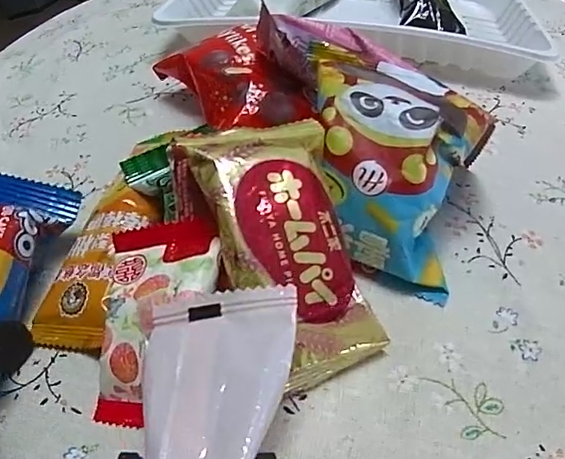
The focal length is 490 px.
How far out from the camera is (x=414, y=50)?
0.931ft

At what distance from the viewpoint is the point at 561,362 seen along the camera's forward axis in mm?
143

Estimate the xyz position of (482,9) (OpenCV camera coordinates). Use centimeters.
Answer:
(17.9, -20.0, 37.6)

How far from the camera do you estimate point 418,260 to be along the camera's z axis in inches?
6.54

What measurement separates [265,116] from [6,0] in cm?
247.5

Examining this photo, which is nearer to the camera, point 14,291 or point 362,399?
point 362,399

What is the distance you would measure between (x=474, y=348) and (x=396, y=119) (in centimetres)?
7.8

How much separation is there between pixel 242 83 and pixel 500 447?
0.588 feet

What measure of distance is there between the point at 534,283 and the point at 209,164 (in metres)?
0.12

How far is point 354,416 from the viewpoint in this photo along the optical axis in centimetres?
13.3

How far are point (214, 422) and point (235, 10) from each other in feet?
0.93

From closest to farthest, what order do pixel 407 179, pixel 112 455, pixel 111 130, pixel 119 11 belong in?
pixel 112 455 < pixel 407 179 < pixel 111 130 < pixel 119 11

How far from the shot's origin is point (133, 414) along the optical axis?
0.465 ft

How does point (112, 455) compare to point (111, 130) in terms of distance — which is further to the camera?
point (111, 130)

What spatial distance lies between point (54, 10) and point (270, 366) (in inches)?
94.69

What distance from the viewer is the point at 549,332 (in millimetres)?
153

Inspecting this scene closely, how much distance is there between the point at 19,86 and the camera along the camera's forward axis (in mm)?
328

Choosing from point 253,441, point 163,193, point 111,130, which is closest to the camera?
point 253,441

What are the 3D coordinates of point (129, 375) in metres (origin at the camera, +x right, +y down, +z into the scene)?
(-0.047, 0.045, 0.142)

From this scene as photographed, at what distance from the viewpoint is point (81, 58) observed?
34.6 cm

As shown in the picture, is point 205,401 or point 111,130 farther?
point 111,130

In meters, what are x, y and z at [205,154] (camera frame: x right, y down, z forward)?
(-0.022, -0.022, 0.142)

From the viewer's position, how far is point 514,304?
0.16 m
